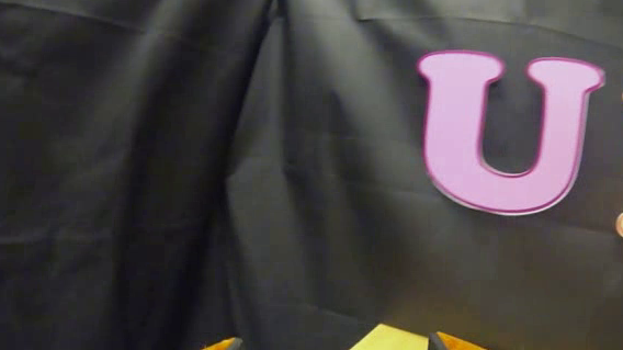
From the viewpoint of this photo, the surface at (559, 76) is 448 millimeters away.
From the viewpoint of this photo, the surface at (417, 3) is 594 millimeters away.
From the viewpoint of this photo, the surface at (542, 22) is 470 millimeters away.
From the viewpoint of this photo, the surface at (479, 13) is 530 millimeters away.
From the viewpoint of this photo, the surface at (139, 90) is 562 millimeters away.
